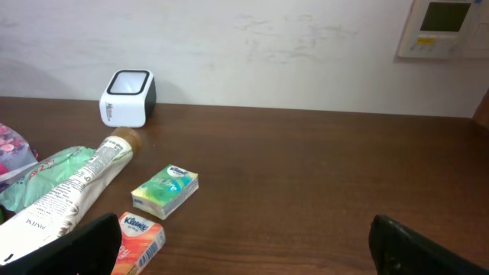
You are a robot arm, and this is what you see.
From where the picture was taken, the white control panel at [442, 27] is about 52 cm away.
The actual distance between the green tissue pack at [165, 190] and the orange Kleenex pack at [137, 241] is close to 7 cm.
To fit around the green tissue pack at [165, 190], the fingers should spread 5 cm.
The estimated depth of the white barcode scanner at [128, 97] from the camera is 49 cm.
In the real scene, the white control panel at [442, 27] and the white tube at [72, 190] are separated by 73 cm, point to point.
